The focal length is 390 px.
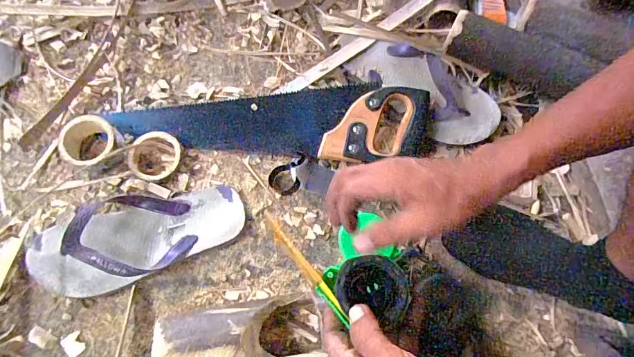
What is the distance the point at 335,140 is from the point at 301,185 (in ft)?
0.253

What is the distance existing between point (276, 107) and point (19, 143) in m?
0.345

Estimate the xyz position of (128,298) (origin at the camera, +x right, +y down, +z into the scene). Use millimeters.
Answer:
(-226, 144, 463)

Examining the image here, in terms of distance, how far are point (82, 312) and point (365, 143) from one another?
1.319ft

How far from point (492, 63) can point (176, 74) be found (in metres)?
0.455

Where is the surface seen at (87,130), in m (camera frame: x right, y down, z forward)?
(-0.316, -0.066, 0.533)

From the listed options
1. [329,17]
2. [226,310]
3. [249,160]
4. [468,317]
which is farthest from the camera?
[329,17]

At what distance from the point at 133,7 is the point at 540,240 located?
0.668 meters

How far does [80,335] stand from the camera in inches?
17.50

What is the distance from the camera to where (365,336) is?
1.016 feet

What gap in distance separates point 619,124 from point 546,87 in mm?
270

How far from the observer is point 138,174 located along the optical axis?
0.498m

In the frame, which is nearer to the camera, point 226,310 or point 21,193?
point 226,310

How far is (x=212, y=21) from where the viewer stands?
0.603m

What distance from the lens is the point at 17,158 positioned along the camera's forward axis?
0.510 m

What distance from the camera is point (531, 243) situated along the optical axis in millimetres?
496

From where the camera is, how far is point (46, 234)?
46.9 centimetres

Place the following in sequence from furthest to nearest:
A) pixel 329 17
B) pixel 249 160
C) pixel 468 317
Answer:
pixel 329 17
pixel 249 160
pixel 468 317

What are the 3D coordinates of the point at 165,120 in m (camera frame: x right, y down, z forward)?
(-0.210, -0.081, 0.536)

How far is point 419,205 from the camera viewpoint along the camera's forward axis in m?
0.323

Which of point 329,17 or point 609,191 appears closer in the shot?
point 609,191

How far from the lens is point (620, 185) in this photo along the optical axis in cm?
50.5

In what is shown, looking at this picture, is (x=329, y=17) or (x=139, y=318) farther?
(x=329, y=17)
